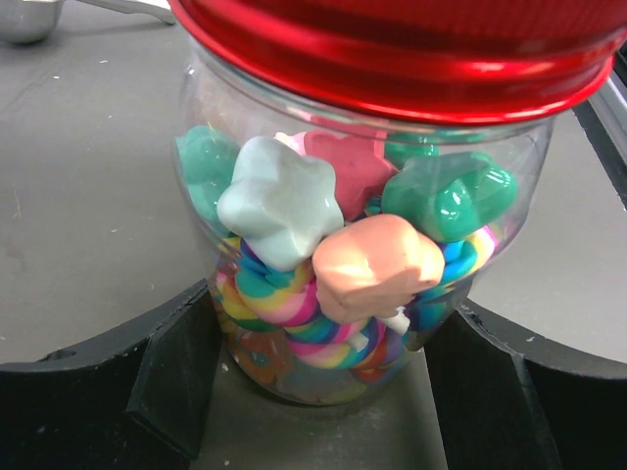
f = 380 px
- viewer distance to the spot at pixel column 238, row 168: 2.4 in
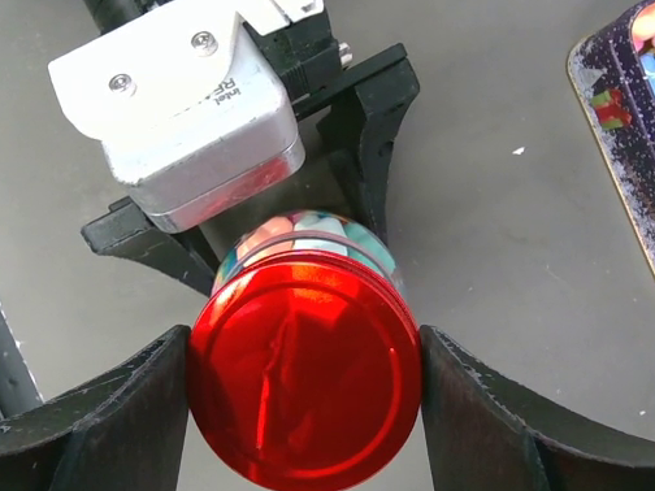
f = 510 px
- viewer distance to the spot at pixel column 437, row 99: 10.8 in
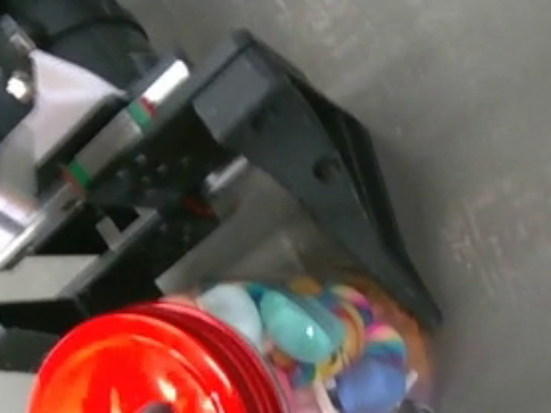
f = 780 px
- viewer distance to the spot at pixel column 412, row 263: 11.0 in
